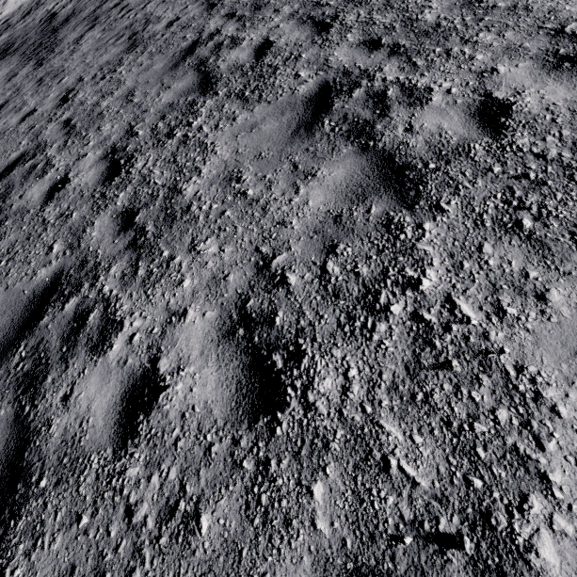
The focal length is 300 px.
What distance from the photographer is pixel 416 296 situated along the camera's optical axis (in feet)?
7.20

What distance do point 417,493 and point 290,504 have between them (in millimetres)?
716

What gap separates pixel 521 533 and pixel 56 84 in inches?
444

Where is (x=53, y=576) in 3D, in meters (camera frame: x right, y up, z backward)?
(-1.49, -1.82, -1.89)

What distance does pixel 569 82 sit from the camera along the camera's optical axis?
9.45 feet

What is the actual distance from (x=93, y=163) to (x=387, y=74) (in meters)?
4.47

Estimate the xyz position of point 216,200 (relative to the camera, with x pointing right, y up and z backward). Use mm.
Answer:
(-823, 1003, -3432)

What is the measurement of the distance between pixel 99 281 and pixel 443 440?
3.43m

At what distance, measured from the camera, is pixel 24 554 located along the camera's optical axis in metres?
2.01

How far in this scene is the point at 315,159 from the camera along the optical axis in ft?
10.9

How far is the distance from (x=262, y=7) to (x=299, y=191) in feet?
19.1

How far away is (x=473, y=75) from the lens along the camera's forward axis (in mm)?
3314

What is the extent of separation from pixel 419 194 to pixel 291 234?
119 cm

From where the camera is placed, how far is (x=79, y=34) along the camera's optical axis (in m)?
9.66

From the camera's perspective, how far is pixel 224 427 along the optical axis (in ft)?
6.83

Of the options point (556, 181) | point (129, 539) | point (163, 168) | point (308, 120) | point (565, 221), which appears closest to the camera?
point (129, 539)

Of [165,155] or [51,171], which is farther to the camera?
[51,171]

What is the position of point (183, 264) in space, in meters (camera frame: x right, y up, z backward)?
(-1.06, 0.23, -3.03)

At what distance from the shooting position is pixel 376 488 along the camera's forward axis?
1.68 metres

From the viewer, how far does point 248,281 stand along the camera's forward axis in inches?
106

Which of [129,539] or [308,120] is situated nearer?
[129,539]

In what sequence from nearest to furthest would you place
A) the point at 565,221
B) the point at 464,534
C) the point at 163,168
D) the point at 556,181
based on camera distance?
the point at 464,534 < the point at 565,221 < the point at 556,181 < the point at 163,168

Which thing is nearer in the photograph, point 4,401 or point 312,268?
point 312,268
